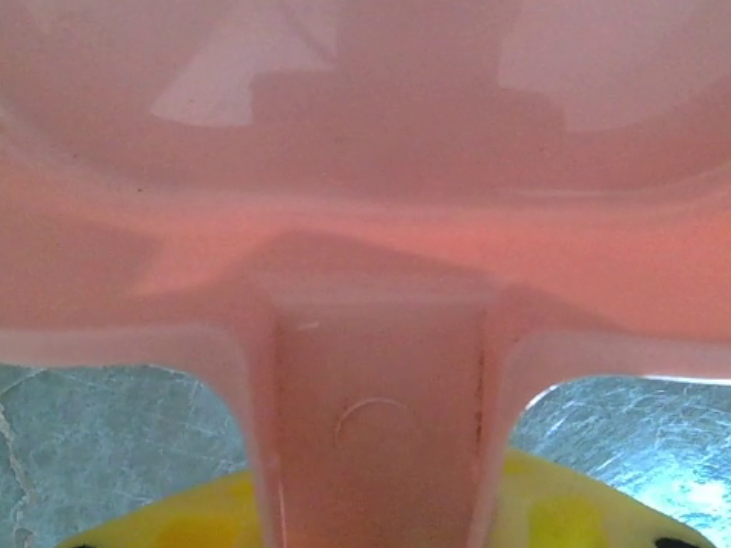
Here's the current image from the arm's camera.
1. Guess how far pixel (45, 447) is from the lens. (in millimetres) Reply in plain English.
Roughly 147 mm from the viewpoint.
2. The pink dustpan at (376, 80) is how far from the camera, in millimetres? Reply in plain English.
Estimated at 78 mm.
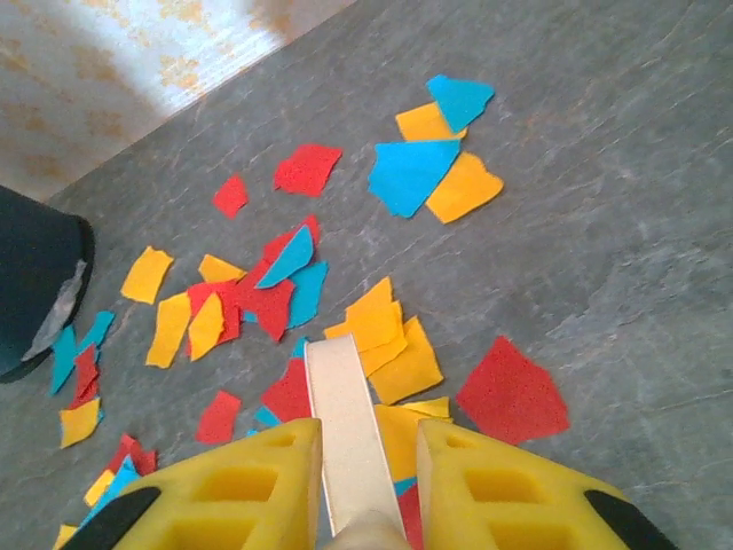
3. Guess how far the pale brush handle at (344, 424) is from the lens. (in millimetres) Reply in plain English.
Roughly 161 mm from the viewpoint.
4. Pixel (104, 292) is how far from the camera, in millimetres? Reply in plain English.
Estimated at 518 mm.
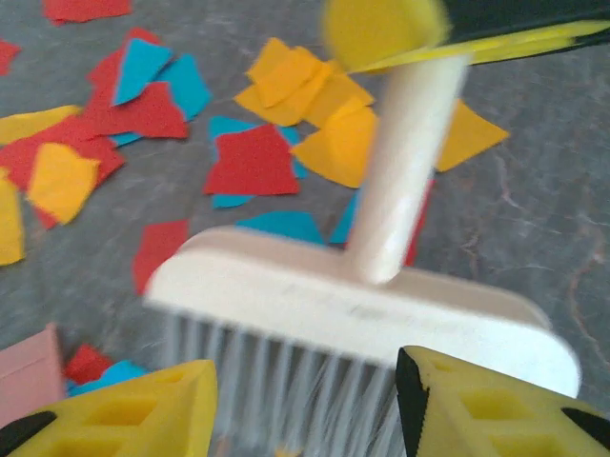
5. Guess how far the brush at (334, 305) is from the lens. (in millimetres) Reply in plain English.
Roughly 128 mm from the viewpoint.
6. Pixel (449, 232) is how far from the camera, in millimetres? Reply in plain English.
Estimated at 241 mm.
